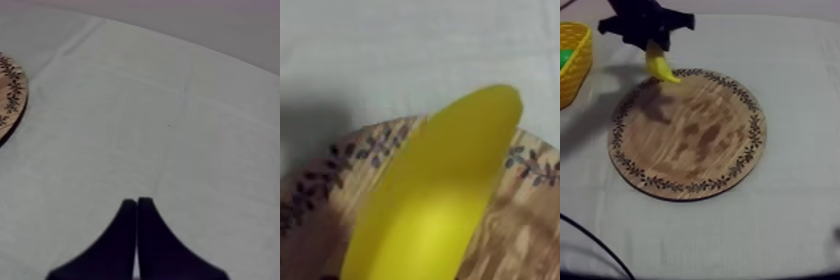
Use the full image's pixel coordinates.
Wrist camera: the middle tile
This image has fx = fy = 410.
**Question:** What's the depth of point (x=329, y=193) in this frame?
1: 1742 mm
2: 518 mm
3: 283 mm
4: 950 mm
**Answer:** 3

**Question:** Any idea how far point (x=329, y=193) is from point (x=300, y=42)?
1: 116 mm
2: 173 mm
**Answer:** 1

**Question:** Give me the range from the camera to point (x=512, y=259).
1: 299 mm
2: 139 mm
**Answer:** 1

